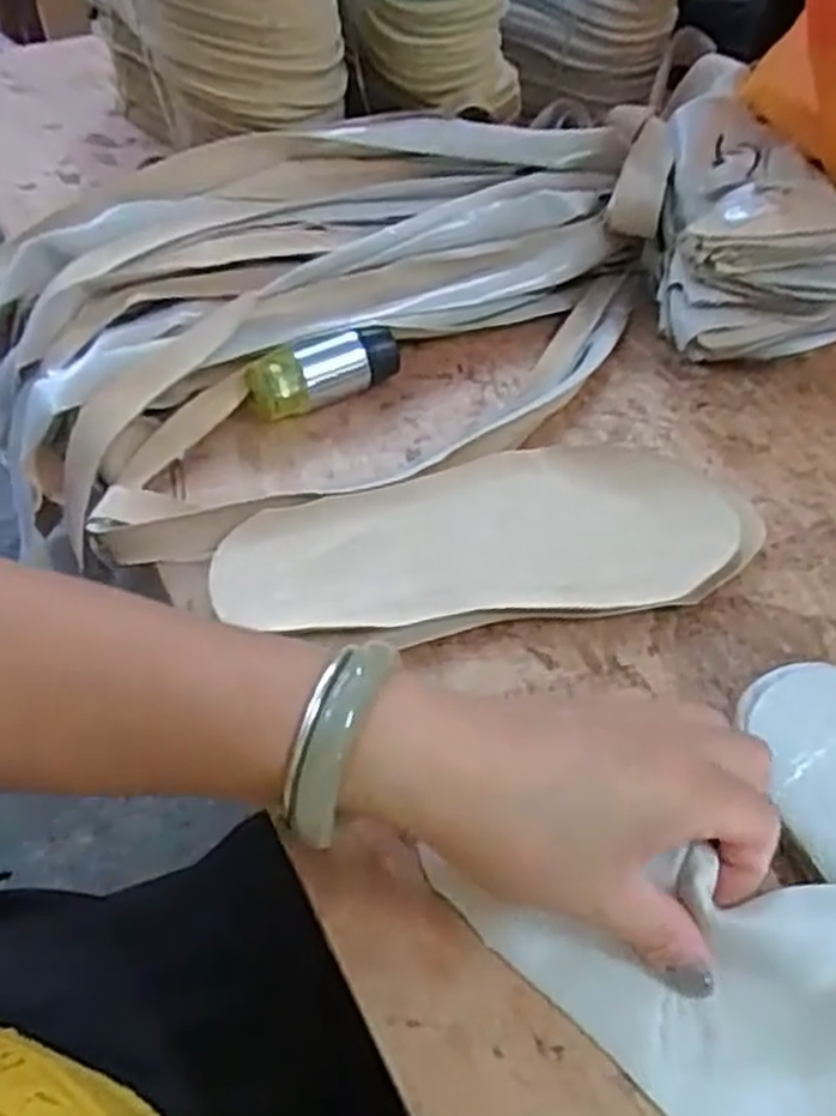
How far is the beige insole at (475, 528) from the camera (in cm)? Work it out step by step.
Opposite edges: (210, 561), (739, 521)
True size ≈ 24.7 cm
Size in pixels = √((739 − 210)² + (561 − 521)²) = 531 px
Focal length ≈ 930 px
Distance = focal length × true size ÷ size in pixels = 930 × 24.7 ÷ 531 = 43.3 cm
